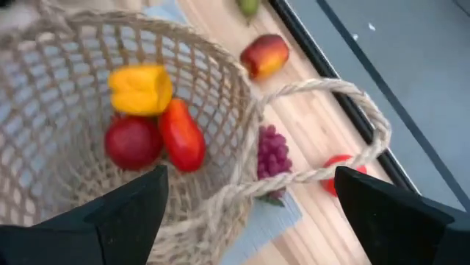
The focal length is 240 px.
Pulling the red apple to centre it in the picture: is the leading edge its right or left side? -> right
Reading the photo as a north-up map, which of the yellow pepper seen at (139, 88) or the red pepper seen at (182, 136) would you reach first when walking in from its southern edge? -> the red pepper
